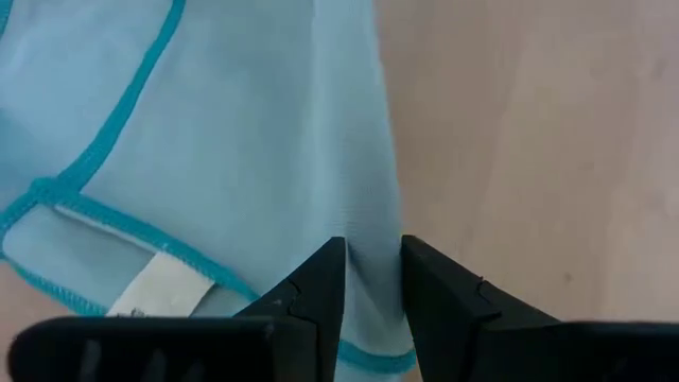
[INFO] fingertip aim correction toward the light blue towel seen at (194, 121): left by 77 mm, up by 34 mm
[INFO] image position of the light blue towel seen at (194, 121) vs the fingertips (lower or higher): higher
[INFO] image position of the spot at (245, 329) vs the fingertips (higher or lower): lower
